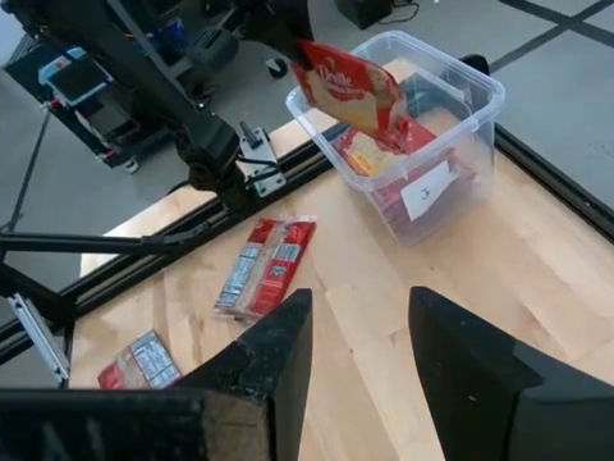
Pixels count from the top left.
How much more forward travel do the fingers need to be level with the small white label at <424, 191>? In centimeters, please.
About 35.0 cm, forward only.
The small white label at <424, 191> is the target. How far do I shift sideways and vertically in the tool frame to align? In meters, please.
Go 0.105 m to the right and 0.062 m down.
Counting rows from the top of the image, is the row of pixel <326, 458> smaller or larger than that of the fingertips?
The row number is larger for pixel <326, 458>.
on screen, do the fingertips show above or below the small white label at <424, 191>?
In the frame, the fingertips are below the small white label at <424, 191>.
